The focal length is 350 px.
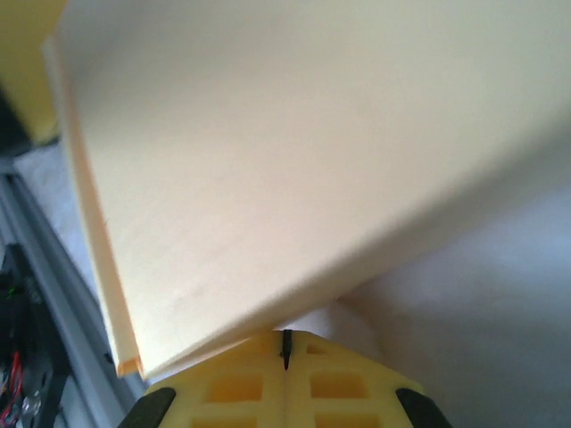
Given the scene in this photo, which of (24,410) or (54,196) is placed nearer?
(24,410)

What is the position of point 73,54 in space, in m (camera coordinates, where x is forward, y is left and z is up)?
(0.114, 0.070, 0.053)

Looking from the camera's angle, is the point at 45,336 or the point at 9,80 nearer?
the point at 9,80

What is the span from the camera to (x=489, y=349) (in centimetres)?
7.2

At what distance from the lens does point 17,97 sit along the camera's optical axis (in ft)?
0.371

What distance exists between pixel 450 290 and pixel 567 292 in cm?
2.1

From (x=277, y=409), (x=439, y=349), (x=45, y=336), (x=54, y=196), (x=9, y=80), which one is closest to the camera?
(x=277, y=409)

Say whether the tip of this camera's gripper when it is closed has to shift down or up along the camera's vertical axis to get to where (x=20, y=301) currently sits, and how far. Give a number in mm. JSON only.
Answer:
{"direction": "down", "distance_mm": 31}

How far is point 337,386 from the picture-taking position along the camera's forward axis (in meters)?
0.071

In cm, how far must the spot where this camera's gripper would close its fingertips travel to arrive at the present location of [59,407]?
22.6

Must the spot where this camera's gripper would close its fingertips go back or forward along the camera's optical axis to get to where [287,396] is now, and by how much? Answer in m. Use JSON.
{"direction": "back", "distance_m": 0.033}

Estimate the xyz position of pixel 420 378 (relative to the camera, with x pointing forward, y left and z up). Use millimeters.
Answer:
(81, -31, -37)

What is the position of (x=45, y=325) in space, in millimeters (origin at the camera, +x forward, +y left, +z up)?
(252, 174, -79)

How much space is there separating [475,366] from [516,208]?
3.4cm

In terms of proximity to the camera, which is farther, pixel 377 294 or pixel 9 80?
pixel 9 80

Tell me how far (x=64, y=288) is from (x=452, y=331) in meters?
0.299

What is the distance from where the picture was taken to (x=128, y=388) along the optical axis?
201 millimetres

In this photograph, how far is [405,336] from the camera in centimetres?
8.4

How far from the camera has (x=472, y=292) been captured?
75mm

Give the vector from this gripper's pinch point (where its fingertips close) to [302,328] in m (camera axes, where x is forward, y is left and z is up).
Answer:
(0.011, -0.004, 0.002)

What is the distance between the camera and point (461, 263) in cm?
7.8

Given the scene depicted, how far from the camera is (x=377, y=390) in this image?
6.3cm

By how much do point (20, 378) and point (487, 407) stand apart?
31.7 cm

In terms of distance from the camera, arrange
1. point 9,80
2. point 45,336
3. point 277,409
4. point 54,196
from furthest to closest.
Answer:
point 54,196
point 45,336
point 9,80
point 277,409

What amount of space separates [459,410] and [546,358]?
0.83 inches

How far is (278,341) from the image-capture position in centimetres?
8.3

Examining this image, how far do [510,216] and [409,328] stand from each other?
0.110ft
